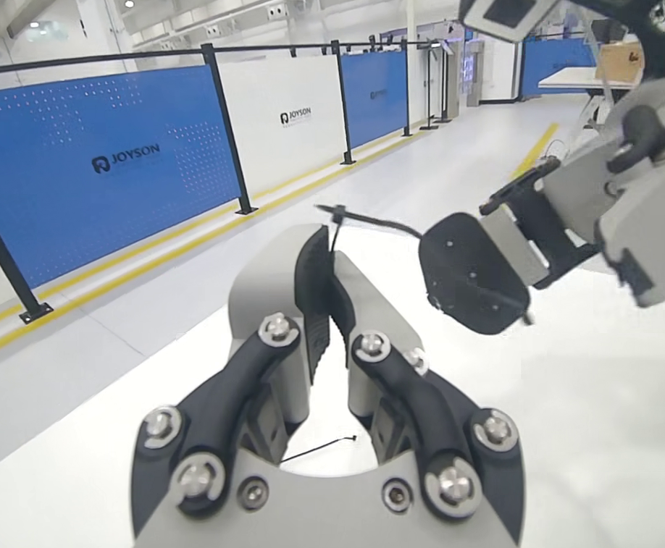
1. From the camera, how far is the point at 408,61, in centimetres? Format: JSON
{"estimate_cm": 395.2}
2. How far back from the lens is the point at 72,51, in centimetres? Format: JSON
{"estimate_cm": 448.0}
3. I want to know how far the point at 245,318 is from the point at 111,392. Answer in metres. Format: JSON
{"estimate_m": 0.457}
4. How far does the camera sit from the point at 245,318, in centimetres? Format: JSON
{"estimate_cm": 8.6}
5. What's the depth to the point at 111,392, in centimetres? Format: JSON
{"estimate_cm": 43.3}
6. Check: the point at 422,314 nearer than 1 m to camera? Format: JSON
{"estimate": true}
